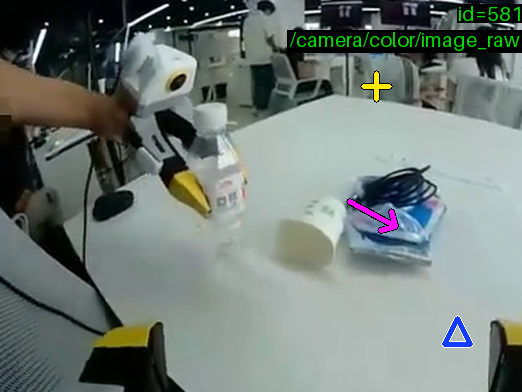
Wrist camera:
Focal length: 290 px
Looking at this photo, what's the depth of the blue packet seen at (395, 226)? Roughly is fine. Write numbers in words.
Three hundred thirty-two millimetres.
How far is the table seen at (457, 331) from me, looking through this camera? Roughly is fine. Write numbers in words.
Two hundred eleven millimetres.
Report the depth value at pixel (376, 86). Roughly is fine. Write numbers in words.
One thousand nine hundred six millimetres.
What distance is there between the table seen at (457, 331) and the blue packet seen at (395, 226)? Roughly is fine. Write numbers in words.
One hundred fifty-eight millimetres.
